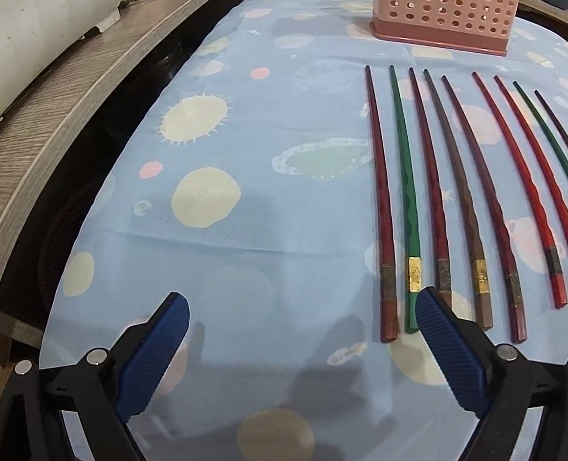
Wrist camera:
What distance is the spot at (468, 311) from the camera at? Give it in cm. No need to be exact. 13 cm
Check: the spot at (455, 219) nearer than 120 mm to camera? no
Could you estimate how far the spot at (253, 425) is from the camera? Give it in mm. 120 mm
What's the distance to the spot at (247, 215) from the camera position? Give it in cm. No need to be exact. 18 cm
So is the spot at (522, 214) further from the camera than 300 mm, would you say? no
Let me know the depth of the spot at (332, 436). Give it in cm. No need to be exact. 11 cm
